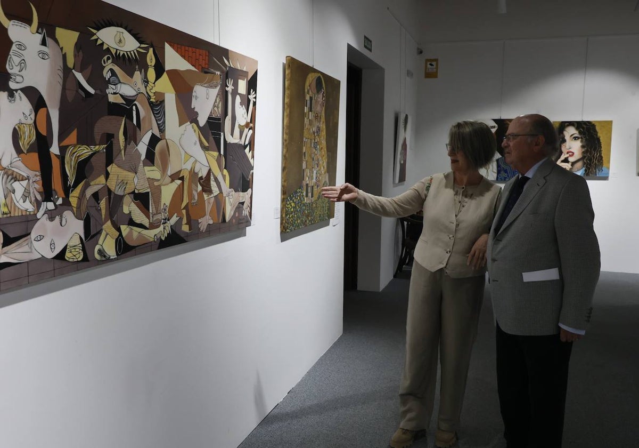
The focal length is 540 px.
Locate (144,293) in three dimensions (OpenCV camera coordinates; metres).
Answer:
(-0.70, 0.28, 2.15)

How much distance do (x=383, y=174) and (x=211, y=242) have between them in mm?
4351

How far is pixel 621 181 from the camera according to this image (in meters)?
8.18

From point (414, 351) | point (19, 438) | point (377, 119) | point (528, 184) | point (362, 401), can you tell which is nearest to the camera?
point (19, 438)

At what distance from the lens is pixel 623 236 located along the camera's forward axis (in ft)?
27.1

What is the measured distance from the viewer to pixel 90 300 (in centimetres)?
186

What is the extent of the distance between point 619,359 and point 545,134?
305 cm

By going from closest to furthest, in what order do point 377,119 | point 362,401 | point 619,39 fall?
point 362,401 < point 377,119 < point 619,39

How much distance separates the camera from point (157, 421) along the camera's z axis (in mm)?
2277

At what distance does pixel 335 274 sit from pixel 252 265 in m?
1.72

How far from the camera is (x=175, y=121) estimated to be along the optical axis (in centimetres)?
224

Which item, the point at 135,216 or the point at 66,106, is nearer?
the point at 66,106

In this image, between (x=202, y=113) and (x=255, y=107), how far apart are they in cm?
60

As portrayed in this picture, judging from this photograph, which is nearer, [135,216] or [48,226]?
[48,226]

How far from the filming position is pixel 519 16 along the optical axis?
27.5ft

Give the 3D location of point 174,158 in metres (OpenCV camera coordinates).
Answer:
(-0.60, -0.27, 2.24)

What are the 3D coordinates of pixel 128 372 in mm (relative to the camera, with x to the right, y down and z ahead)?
(-736, 570, 2068)

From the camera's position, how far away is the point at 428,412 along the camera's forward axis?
312 centimetres

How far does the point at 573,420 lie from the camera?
11.5 ft

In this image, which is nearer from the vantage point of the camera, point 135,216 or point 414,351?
point 135,216

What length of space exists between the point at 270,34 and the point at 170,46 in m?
1.11

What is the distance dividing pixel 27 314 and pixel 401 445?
7.22 ft

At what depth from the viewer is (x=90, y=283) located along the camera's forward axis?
185 centimetres
